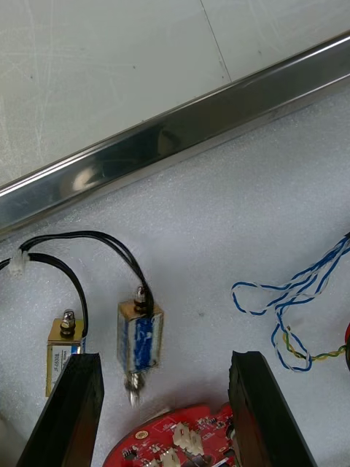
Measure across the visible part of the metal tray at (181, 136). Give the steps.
Real span ≈ 1.1 cm
Edges: (164, 113), (181, 150)
Apparent span = √((181 − 164)² + (150 − 113)²) = 41 px
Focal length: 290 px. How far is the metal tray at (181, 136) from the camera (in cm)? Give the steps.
Distance = focal length × real span / apparent span = 290 × 1.1 / 41 = 7.8 cm
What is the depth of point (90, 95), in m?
0.106
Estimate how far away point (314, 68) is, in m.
0.081
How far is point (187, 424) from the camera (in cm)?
13.6
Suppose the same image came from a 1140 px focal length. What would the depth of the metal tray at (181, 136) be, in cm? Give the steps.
Distance = focal length × real span / apparent span = 1140 × 1.1 / 41 = 30.6 cm
